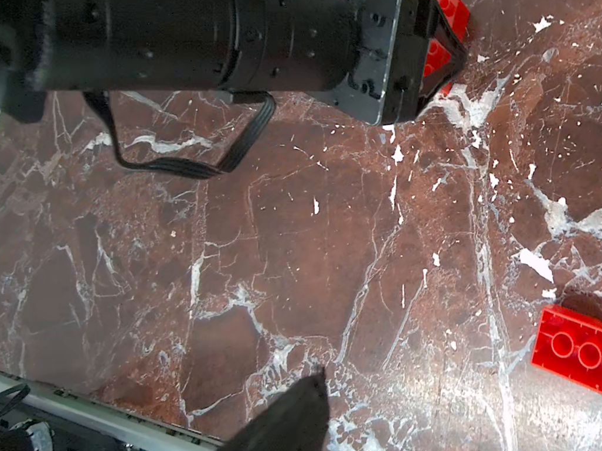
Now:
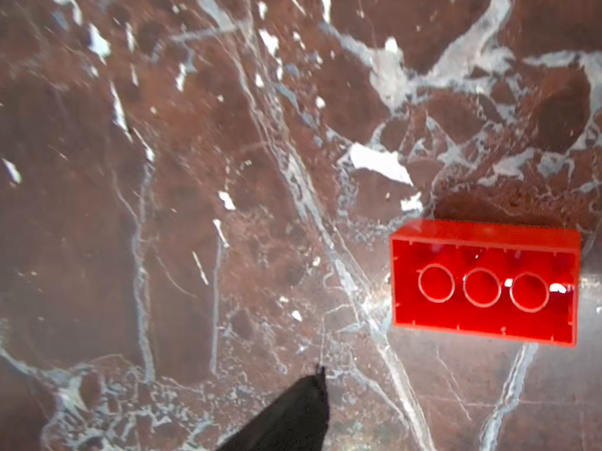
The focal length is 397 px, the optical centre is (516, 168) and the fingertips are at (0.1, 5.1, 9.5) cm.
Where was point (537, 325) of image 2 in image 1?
out of view
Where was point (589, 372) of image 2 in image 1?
out of view
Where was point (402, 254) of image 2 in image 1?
[547, 320]
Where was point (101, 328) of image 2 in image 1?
[323, 316]
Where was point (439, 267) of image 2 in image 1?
[566, 335]
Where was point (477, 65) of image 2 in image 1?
out of view
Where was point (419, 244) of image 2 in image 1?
[558, 318]
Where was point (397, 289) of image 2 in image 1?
[537, 341]
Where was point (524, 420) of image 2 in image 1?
out of view
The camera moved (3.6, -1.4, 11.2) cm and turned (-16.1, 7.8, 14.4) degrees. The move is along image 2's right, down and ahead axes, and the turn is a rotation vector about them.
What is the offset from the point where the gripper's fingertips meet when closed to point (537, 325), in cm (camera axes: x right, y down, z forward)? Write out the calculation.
Match in image 1: out of view, so can't triangulate
Depth by eye ≈ 13.3 cm
Right of the camera ≈ 0.7 cm
Down from the camera ≈ 4.9 cm
From the fingertips = (right, down, depth) − fingertips = (0.7, 4.9, 13.3) − (0.1, 5.1, 9.5) = (0.6, -0.2, 3.8) cm
Would closing now pinch that exact spot? no
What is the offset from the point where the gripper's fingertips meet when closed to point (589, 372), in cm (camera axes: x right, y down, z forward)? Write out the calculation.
Match in image 1: out of view, so can't triangulate
Depth by eye ≈ 15.6 cm
Right of the camera ≈ 2.9 cm
Down from the camera ≈ 7.5 cm
From the fingertips = (right, down, depth) − fingertips = (2.9, 7.5, 15.6) − (0.1, 5.1, 9.5) = (2.8, 2.4, 6.1) cm
Would closing now pinch that exact spot? no
